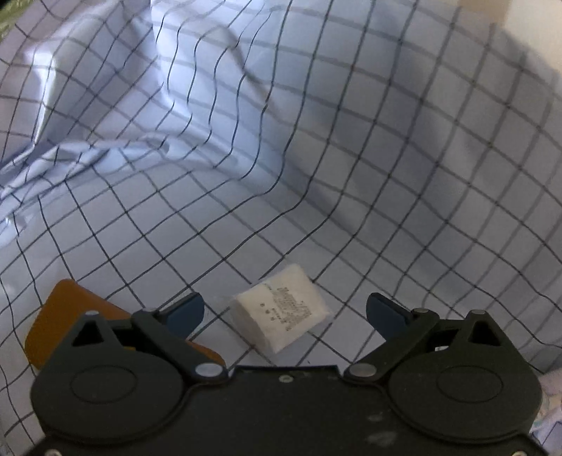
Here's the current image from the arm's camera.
[request] What does the small white packet at <281, 307> measure across? Report lengths in centimeters. No need to be exact.
[reply] 6 cm
[request] Tell me: the small white packet at <281, 307> or the checked cloth at <316, 140>, which is nearer the camera?
[reply] The small white packet
